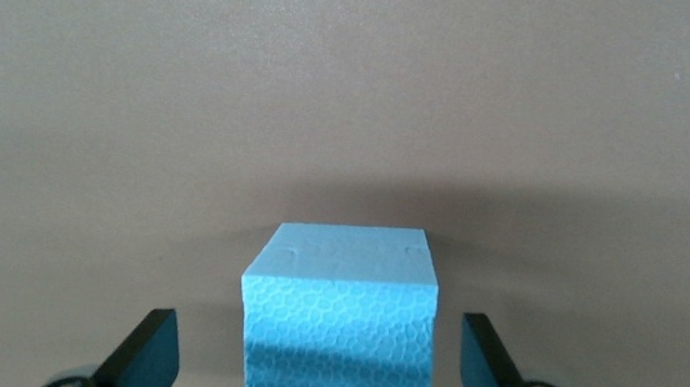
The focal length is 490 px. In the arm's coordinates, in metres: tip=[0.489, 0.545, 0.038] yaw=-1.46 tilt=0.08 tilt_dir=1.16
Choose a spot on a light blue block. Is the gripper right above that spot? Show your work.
Light blue block: at (340, 297)
Where the gripper would land: (323, 322)
Offset right in the picture ≈ 0.008 m
Offset up in the picture ≈ 0.018 m
Picture right, in the arm's axes = (cos(yaw), sin(yaw)) = (cos(-1.46), sin(-1.46)) = (0.111, -0.994)
Picture up, in the arm's axes = (-sin(yaw), cos(yaw)) = (0.994, 0.111)
Move = offset right * picture right + offset up * picture up = 0.008 * (0.111, -0.994) + 0.018 * (0.994, 0.111) = (0.019, -0.006) m
Goal = tip + move = (0.489, 0.545) + (0.019, -0.006) = (0.508, 0.539) m
Length of the move = sqrt(0.019^2 + (-0.006)^2) = 0.01992 m
Lined up (within 0.02 m)? 0.01992 < 0.02, so yes
